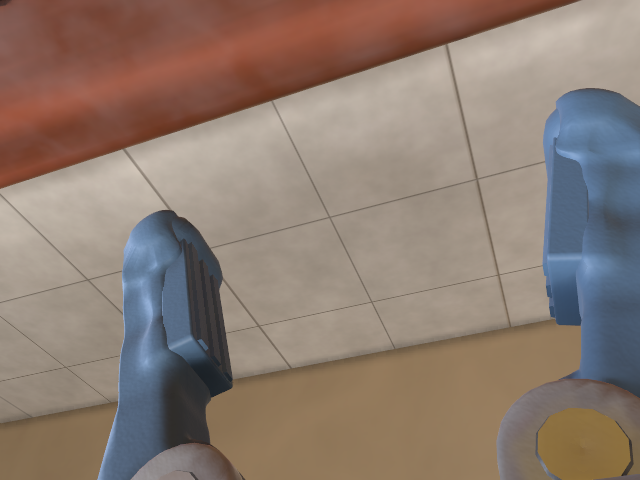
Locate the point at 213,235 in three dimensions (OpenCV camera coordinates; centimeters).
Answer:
(-26.5, -1.1, 141.8)

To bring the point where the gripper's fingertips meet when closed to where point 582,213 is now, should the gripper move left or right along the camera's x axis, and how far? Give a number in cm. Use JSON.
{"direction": "right", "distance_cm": 3.0}

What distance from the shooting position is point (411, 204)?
4.377 feet

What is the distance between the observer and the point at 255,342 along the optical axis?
1.757 meters

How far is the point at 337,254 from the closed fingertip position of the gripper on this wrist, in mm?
1341

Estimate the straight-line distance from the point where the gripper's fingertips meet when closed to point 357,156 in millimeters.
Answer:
1128

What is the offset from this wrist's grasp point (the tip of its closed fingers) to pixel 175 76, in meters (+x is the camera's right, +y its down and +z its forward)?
(-0.079, -0.070, 0.154)

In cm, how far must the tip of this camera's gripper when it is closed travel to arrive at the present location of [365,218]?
125.1

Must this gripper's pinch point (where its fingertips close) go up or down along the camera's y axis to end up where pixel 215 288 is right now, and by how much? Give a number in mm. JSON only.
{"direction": "down", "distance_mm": 20}

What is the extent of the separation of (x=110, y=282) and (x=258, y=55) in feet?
4.635

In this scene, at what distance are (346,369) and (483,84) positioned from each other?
100.8 cm

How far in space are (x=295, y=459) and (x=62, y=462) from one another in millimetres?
868

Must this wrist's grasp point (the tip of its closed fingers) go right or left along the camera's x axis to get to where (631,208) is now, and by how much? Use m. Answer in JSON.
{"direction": "right", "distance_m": 0.037}

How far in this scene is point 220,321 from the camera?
11.5 centimetres

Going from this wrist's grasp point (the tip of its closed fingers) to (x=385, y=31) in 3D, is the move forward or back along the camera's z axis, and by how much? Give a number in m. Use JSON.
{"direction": "forward", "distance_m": 0.136}

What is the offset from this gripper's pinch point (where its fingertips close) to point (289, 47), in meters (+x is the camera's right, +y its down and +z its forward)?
(-0.024, -0.080, 0.142)

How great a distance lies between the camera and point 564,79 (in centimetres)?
109.5

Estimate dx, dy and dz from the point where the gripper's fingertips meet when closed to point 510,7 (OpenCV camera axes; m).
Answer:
(0.074, -0.092, 0.127)

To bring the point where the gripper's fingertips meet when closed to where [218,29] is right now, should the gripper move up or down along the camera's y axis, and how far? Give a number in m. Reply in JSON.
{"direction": "up", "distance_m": 0.086}

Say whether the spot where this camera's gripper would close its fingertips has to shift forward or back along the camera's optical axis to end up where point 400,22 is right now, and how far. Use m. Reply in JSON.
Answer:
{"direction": "forward", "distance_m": 0.133}
